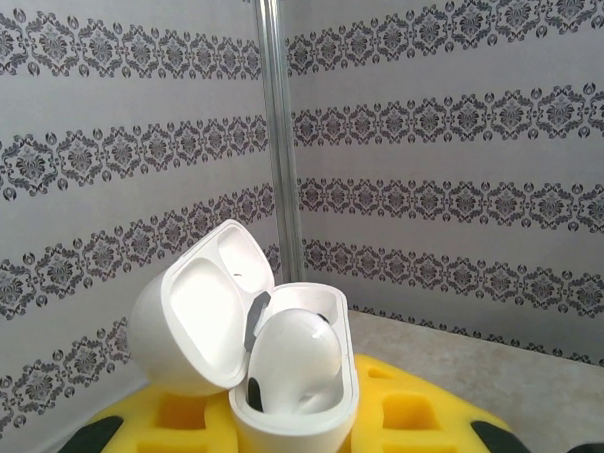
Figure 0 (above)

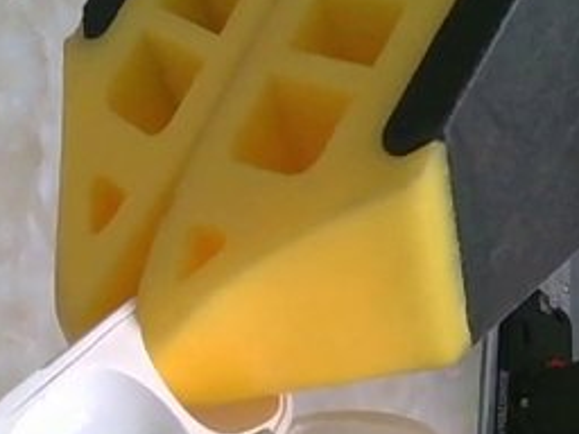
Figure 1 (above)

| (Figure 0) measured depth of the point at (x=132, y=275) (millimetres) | 574 |
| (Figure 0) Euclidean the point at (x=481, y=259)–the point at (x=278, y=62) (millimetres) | 516 |
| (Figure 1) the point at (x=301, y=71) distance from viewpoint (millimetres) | 91 |
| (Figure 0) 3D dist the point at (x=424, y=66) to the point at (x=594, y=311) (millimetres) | 452 |
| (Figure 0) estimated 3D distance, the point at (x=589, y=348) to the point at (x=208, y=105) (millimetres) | 718 |
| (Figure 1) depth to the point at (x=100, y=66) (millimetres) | 104 |
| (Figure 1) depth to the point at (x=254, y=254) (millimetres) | 85 |
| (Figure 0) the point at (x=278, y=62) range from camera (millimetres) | 760 |
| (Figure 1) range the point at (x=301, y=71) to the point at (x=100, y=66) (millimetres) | 27 |
